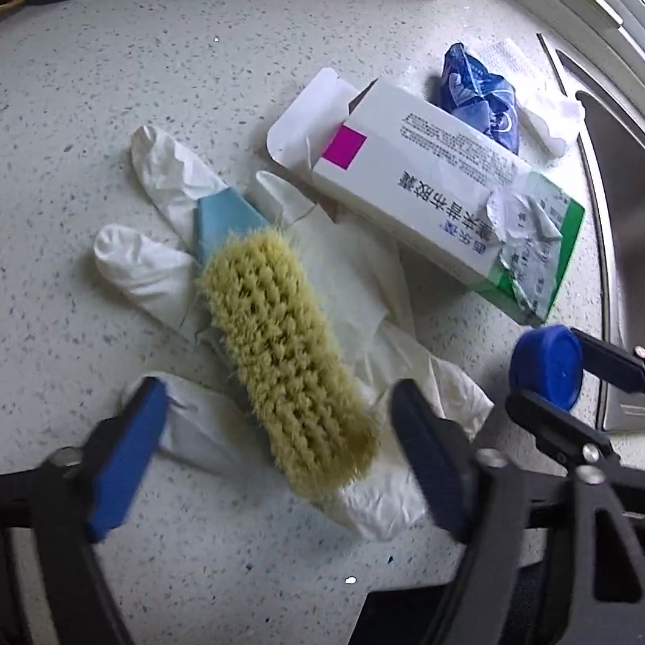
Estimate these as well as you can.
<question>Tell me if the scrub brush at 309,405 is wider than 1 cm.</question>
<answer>yes</answer>
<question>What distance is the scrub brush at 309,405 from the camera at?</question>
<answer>I'd estimate 10.7 cm.</answer>
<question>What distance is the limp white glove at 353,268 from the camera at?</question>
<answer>It's about 14.3 cm away.</answer>
